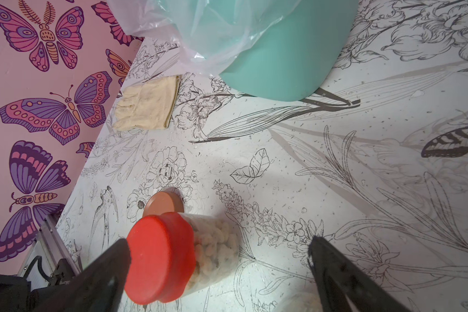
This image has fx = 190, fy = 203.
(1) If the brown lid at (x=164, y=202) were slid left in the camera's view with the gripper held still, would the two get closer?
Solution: No
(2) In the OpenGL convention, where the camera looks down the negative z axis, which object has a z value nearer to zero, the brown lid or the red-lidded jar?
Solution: The red-lidded jar
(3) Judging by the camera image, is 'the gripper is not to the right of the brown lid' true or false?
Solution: False
